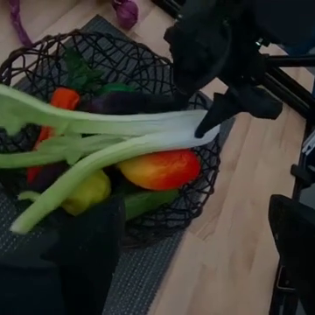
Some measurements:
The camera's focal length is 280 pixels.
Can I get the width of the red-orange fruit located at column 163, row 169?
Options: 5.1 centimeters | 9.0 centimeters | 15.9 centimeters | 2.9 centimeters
5.1 centimeters
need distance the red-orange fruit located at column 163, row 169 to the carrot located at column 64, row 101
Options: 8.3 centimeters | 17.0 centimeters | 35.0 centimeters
17.0 centimeters
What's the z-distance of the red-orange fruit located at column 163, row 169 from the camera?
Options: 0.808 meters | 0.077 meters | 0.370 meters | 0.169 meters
0.370 meters
